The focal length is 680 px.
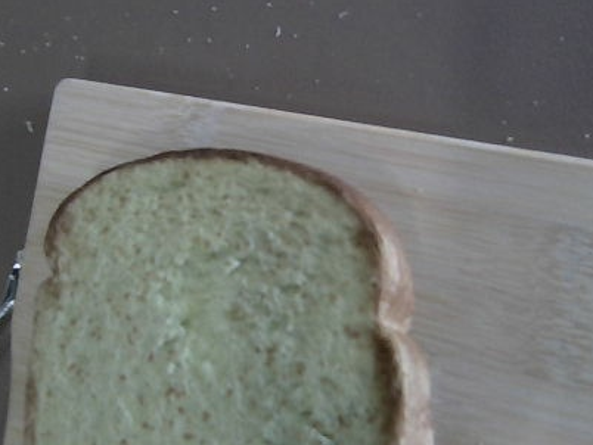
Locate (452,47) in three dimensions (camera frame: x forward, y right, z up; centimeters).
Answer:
(19.2, 4.4, 4.9)

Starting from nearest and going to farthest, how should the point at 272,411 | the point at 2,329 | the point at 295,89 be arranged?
1. the point at 272,411
2. the point at 295,89
3. the point at 2,329

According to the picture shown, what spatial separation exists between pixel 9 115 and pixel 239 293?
0.447 feet

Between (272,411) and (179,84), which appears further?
(179,84)

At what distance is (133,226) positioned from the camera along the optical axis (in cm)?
16.6

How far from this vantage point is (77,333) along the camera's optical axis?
0.549ft

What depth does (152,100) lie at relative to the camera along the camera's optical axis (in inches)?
8.12

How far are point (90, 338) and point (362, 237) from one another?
72mm

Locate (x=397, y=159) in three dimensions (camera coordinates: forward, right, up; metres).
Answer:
(0.183, 0.027, 0.017)

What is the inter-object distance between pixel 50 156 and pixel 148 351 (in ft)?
0.291

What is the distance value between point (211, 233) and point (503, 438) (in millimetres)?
90

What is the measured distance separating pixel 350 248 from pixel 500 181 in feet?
0.177

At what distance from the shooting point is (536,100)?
0.184 metres

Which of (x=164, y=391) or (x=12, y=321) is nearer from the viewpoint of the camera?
(x=164, y=391)

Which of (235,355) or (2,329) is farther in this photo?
(2,329)

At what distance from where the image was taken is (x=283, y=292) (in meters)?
0.147

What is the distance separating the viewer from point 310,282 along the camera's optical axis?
5.69 inches

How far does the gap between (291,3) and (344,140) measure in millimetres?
51

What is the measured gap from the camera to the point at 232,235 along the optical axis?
0.506 ft

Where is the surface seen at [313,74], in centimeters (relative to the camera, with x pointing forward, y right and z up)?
(20.5, 0.5, 4.5)

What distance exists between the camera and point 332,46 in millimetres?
203

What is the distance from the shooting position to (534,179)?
171 millimetres

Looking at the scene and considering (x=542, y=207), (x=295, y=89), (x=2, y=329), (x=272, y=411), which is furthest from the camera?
(x=2, y=329)
